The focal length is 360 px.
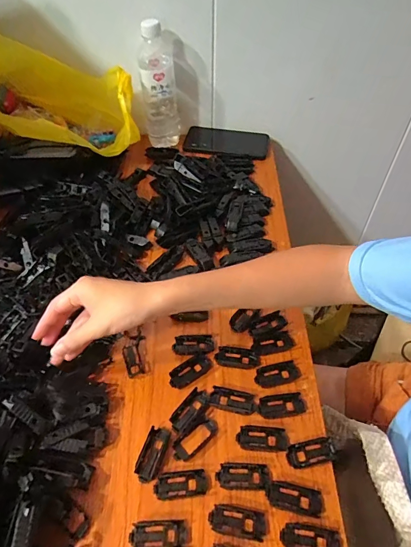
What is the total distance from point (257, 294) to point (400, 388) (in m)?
0.334

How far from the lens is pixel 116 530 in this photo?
0.334 m

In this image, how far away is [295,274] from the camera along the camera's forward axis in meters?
0.356

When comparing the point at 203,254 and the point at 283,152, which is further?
the point at 283,152

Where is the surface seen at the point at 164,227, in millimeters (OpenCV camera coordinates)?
(-64, -73, 559)

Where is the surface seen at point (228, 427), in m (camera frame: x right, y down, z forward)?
(0.024, 0.162, 0.389)

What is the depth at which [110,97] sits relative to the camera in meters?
0.626

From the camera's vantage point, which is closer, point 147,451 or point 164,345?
point 147,451

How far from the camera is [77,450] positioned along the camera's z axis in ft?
1.178

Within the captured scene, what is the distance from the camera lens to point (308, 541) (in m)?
0.329

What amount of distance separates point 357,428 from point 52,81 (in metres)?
0.721

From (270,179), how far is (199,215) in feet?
0.567

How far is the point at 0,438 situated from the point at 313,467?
29.8cm

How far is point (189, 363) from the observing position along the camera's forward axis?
431 mm

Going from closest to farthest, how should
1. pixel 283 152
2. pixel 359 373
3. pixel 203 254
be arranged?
pixel 203 254, pixel 359 373, pixel 283 152

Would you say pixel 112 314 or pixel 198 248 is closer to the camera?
pixel 112 314

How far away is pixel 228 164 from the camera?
65.1 cm

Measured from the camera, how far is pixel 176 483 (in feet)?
1.168

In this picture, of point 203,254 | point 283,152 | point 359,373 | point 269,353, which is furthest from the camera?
point 283,152

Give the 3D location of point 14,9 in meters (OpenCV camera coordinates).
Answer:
(-0.336, -0.466, 0.616)

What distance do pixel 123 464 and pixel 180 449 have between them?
0.059 meters

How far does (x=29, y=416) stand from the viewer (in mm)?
346

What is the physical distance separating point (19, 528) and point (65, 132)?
0.537 meters
